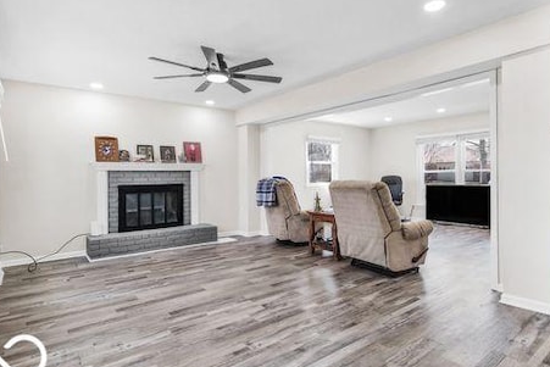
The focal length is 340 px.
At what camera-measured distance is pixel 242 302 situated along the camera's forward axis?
303 cm

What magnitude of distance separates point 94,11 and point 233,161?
4.09 metres

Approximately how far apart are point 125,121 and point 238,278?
3.33 metres

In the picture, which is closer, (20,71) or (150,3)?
(150,3)

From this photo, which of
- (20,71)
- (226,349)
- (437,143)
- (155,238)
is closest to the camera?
(226,349)

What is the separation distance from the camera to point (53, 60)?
3.87 meters

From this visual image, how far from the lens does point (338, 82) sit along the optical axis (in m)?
4.44

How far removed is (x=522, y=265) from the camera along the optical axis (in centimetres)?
281

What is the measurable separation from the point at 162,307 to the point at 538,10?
393 cm

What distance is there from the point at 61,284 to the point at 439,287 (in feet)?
12.8

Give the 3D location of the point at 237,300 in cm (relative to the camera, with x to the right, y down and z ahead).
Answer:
(-33, 105, 309)

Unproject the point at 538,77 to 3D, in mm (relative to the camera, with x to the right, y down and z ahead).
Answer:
(2127, -857, 2667)

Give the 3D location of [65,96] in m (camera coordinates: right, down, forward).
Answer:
(-3.03, -1.26, 4.99)

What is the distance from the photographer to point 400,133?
28.5 ft

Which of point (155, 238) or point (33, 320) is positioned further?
point (155, 238)

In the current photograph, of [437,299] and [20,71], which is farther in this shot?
[20,71]

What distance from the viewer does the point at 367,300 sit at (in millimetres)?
3029

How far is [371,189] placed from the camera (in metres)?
3.59

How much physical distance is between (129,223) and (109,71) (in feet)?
7.99

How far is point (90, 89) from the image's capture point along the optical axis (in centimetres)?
510

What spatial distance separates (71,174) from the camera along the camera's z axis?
16.5 ft

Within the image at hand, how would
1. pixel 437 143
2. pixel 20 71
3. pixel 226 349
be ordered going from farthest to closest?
1. pixel 437 143
2. pixel 20 71
3. pixel 226 349

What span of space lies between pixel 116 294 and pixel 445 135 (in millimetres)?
7355
